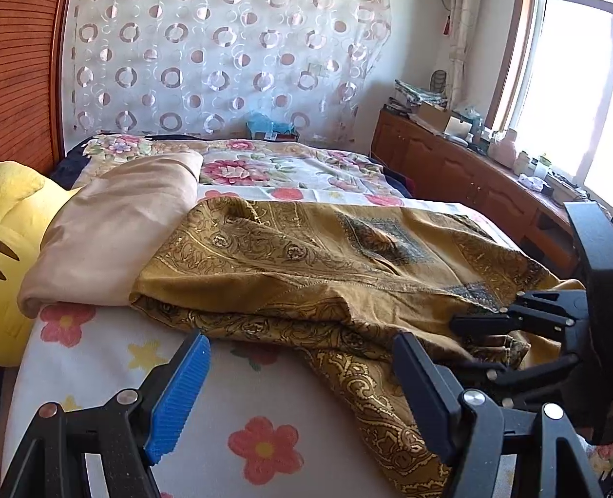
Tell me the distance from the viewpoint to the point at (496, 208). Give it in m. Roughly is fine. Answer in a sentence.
The distance between the lens and the point at (496, 208) is 1.4 m.

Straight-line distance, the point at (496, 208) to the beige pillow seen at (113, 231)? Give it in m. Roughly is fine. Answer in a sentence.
In the real scene, the point at (496, 208) and the beige pillow seen at (113, 231) are separated by 1.7 m, point to point.

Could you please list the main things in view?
In view are a patterned cloth, a beige pillow-like item, a yellow plush-looking object, floral covers, a curtain, a wooden cabinet, a window and black gripper parts.

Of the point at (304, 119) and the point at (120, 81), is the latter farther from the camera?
No.

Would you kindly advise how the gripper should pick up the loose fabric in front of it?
Pinch a fold gently and lift slowly.

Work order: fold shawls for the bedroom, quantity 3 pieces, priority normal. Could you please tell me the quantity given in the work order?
3 pieces

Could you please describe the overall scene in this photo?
This is an indoor room with a flower-printed surface in the foreground, where a brown patterned cloth lies loosely spread beside a smooth beige item. Black gripper arms reach in from the bottom and right edges. Behind them are a curtain with a circle pattern, a cluttered wooden cabinet and a bright window.

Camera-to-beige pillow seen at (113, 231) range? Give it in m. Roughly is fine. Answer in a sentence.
The depth of the beige pillow seen at (113, 231) is 0.2 m.

